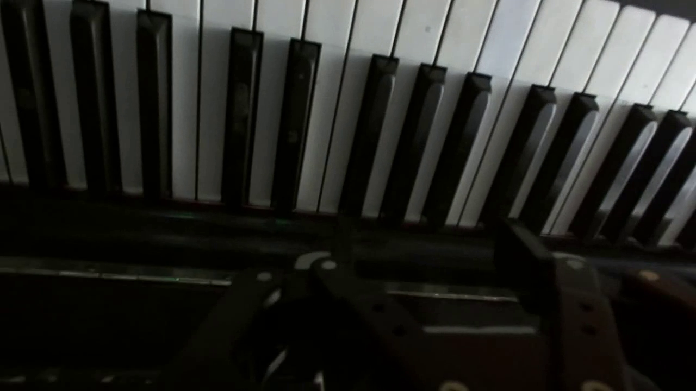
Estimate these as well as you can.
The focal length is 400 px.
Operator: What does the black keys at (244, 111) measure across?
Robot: about 0.5in
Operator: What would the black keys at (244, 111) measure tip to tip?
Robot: about 3.7in
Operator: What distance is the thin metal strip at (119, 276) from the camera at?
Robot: about 7.5in
